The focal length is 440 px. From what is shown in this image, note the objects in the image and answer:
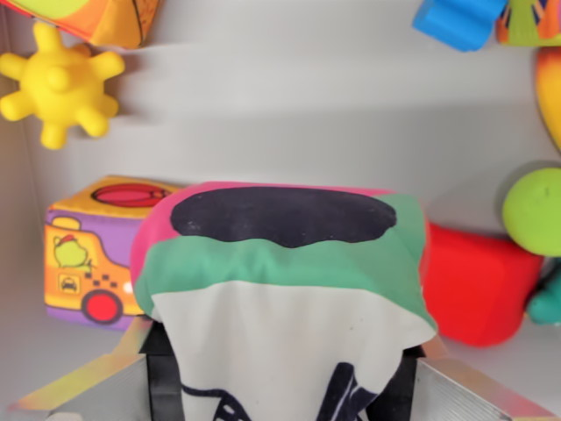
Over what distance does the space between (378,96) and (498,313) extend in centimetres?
17.5

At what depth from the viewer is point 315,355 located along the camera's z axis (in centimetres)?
8.1

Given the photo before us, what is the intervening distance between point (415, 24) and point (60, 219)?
254 millimetres

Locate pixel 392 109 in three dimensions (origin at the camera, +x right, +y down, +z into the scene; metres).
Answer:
(0.075, -0.073, 0.318)

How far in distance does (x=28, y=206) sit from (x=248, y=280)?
0.300 meters

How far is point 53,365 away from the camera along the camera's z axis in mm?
315

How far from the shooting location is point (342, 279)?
0.079 m

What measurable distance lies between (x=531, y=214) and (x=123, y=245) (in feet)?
0.855

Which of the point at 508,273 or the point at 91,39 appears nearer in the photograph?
the point at 91,39

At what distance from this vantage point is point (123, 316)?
0.280 metres

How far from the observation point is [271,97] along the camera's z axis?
317mm

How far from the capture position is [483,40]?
0.274 m

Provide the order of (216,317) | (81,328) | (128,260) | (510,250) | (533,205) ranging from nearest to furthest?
(216,317)
(128,260)
(533,205)
(510,250)
(81,328)

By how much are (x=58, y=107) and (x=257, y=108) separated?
12.7 centimetres

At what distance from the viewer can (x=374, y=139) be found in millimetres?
325

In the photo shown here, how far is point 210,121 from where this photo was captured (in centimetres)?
32.3

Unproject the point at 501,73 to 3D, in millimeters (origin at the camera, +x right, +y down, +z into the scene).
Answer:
(149, -96, 310)

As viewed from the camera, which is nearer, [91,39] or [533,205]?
[91,39]

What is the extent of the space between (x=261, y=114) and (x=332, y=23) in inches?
3.06

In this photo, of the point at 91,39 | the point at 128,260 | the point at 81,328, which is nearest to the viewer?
the point at 91,39

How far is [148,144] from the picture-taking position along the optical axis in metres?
0.328

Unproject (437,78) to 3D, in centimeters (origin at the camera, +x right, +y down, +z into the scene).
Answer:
(10.5, -9.3, 31.1)

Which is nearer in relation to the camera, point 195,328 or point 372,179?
point 195,328
